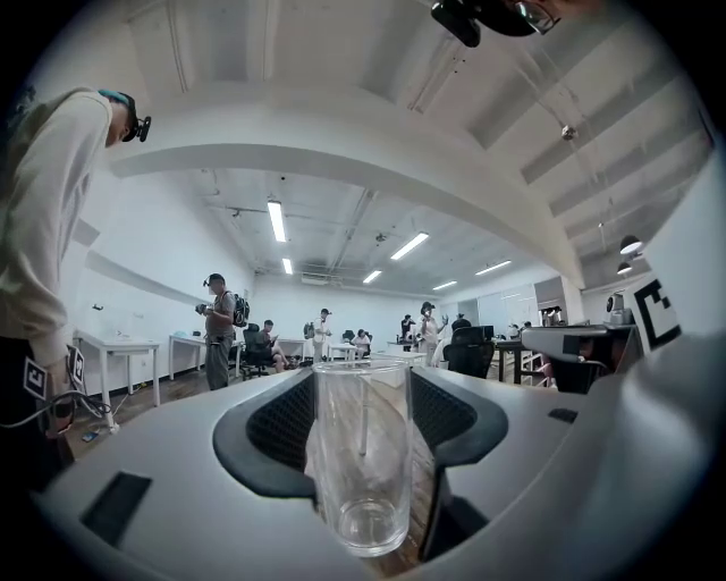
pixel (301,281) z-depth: 20.0ft
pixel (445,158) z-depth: 4.2ft
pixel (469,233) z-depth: 13.2ft
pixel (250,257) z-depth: 15.4ft
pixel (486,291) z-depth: 17.4ft
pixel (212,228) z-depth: 9.0ft
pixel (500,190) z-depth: 5.1ft
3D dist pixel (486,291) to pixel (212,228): 26.3ft
